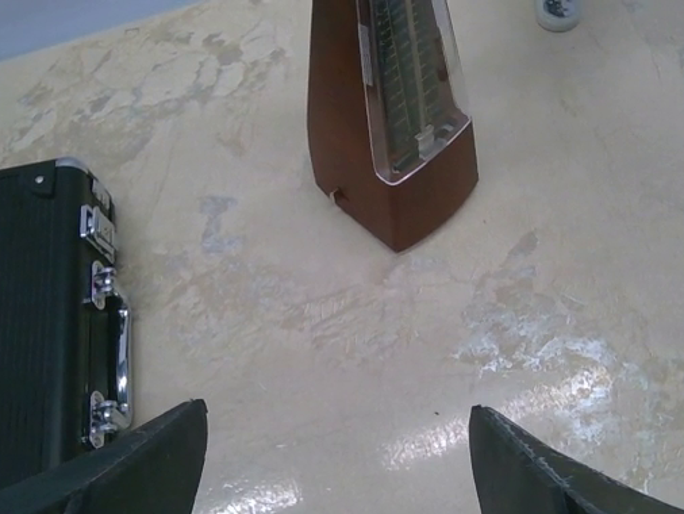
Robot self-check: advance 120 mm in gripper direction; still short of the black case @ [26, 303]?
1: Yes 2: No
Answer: 1
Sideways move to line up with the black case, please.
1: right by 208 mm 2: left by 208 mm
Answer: 2
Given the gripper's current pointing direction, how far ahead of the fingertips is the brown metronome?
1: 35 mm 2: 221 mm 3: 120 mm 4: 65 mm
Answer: 2
